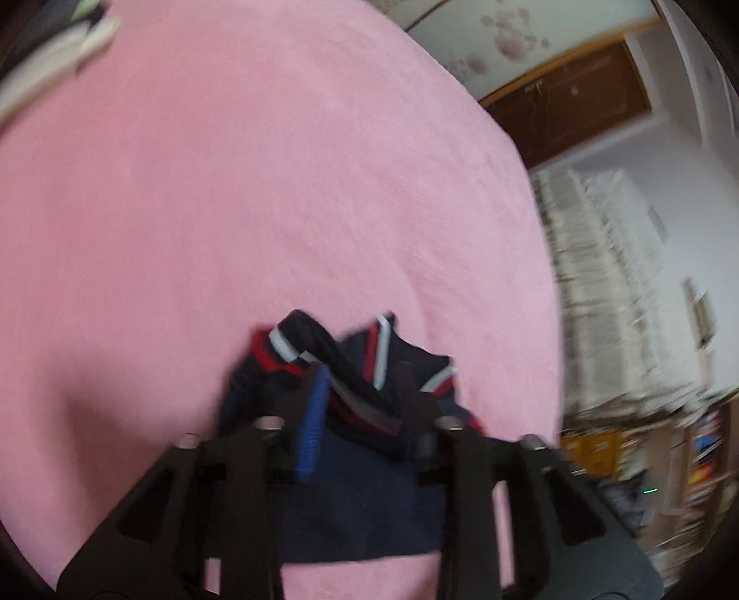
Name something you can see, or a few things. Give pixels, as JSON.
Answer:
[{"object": "pink blanket", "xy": [277, 184]}]

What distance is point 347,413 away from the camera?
14.6 centimetres

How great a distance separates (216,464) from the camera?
0.06m
